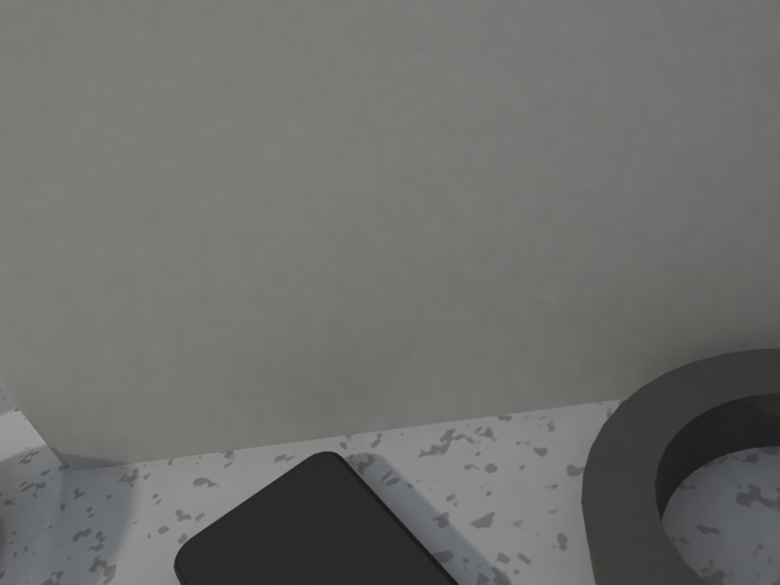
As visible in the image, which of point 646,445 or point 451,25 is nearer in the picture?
point 451,25

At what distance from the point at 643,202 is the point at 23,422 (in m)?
0.304

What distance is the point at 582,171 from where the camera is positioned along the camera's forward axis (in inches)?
8.25

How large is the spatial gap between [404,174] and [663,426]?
0.358 feet

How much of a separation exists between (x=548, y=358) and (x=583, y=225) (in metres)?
0.055

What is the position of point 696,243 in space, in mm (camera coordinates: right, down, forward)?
(95, -15, 221)

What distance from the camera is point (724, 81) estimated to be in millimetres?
191

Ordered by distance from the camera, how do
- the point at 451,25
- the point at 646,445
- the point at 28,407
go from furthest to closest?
the point at 28,407
the point at 646,445
the point at 451,25

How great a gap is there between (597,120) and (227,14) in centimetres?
10.5

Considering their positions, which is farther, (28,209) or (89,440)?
(89,440)

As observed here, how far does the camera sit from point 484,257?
23.0cm

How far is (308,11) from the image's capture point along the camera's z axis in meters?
0.189

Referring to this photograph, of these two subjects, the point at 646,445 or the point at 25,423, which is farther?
the point at 25,423

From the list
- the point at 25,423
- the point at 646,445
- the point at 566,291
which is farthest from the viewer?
the point at 25,423

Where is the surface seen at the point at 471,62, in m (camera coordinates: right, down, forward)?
(0.022, -0.062, 0.193)

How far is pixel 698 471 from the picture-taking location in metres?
0.229

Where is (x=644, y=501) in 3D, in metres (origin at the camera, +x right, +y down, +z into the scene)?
(0.071, 0.058, 0.198)

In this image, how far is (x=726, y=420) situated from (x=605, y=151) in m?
0.093

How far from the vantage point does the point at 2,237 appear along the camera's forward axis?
9.44 inches

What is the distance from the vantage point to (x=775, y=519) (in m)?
0.209

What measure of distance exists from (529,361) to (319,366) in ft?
0.250

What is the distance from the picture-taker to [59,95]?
0.683 feet

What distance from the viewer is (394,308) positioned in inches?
9.64
